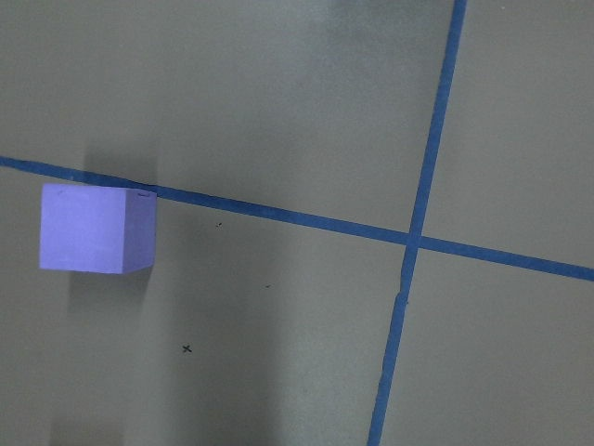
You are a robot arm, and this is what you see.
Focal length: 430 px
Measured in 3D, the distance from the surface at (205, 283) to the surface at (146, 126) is 14.0 cm.
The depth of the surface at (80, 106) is 35.8 cm.
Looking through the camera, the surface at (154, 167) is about 35.9 cm away.
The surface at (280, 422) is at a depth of 36.1 cm.
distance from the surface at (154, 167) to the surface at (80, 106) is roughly 8.1 cm
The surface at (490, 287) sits 35.5 cm from the camera.
